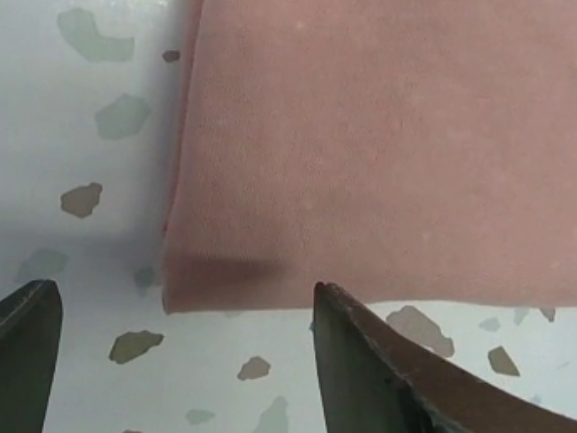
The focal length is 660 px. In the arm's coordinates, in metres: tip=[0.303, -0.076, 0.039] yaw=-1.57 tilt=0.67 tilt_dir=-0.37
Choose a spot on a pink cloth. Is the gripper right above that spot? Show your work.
Pink cloth: pixel (468, 56)
Spot straight below the gripper: (162, 261)
Error right in the picture: about 0.081 m
Error up in the picture: about 0.053 m
Picture right, in the arm's axes = (cos(yaw), sin(yaw)) = (cos(-1.57), sin(-1.57)) = (0.001, -1.000)
Picture up, in the arm's axes = (-sin(yaw), cos(yaw)) = (1.000, 0.001)
Move = error right * picture right + error up * picture up = 0.081 * (0.001, -1.000) + 0.053 * (1.000, 0.001) = (0.053, -0.081) m
New position = tip + move = (0.303, -0.076) + (0.053, -0.081) = (0.356, -0.157) m
Distance to move = sqrt(0.053^2 + (-0.081)^2) = 0.097 m
Lined up (within 0.02 m)? 0.097 >= 0.02, so no
